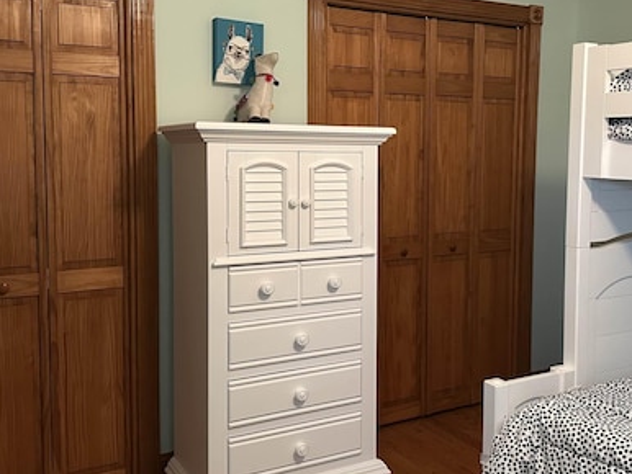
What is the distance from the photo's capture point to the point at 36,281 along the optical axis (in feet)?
9.02

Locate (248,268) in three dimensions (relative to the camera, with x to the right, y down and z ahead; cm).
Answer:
(-22, 10, 255)

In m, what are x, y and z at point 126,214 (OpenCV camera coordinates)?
(-0.68, -0.08, 2.84)

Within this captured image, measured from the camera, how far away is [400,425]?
139 inches

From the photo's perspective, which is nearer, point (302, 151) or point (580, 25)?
point (302, 151)

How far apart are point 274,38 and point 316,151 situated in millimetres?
652

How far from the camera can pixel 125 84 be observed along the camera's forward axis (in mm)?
2778

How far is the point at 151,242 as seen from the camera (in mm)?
2866

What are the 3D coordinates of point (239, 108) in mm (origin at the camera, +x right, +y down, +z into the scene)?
(-282, -482, 2863)

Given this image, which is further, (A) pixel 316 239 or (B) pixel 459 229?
(B) pixel 459 229

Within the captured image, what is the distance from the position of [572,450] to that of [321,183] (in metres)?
1.17

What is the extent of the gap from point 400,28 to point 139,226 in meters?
1.42

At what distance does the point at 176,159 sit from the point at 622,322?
1693 millimetres

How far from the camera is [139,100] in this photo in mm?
2766

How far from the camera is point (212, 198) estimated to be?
8.10 feet

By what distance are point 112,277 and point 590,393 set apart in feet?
5.64

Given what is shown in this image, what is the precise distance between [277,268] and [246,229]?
0.58ft

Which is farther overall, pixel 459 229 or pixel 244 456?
pixel 459 229

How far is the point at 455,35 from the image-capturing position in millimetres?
3451

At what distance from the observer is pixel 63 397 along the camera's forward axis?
2844 mm

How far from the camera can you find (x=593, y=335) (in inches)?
101
